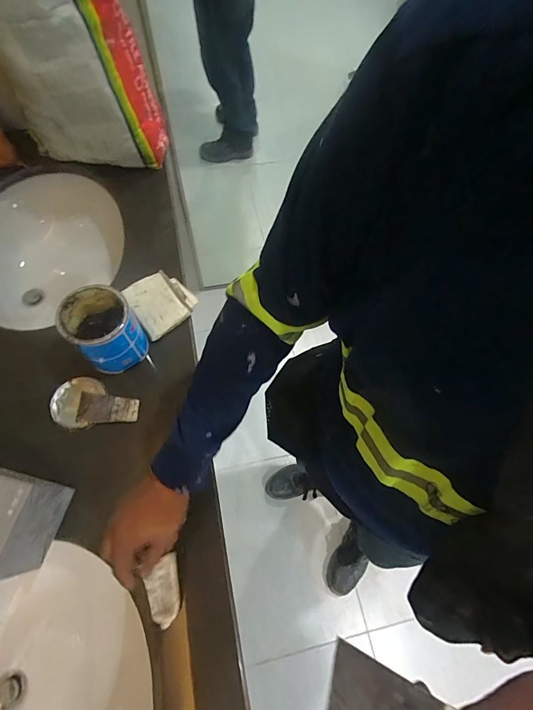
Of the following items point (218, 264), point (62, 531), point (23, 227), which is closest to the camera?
point (62, 531)

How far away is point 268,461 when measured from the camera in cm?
138.2

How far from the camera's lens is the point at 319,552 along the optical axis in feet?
4.262

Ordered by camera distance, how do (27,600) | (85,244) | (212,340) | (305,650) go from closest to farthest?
(212,340)
(27,600)
(85,244)
(305,650)

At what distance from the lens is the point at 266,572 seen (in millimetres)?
1260

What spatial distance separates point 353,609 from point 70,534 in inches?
42.43

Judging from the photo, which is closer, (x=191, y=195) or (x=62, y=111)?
(x=62, y=111)

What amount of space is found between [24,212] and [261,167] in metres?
1.720

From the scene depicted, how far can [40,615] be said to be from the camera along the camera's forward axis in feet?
2.112

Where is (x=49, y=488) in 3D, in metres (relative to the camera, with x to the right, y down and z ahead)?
(-0.293, 0.181, 0.474)

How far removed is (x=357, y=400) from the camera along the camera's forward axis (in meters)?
0.331

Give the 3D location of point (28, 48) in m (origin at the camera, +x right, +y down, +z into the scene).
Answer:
(-0.384, -0.495, 0.568)

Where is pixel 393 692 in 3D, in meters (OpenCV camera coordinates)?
(0.062, 0.163, 0.170)

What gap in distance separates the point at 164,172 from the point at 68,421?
2.117 ft

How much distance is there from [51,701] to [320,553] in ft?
2.968

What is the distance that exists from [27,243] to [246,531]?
1.154 m

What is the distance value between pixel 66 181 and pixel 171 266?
0.375m

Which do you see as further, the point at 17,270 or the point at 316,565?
the point at 316,565

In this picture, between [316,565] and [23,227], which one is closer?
[23,227]

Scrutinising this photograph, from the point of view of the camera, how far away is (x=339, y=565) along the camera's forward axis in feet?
3.853

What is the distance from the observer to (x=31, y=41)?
562 mm

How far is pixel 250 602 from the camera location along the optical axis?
3.959 feet

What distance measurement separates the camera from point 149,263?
1.093 metres
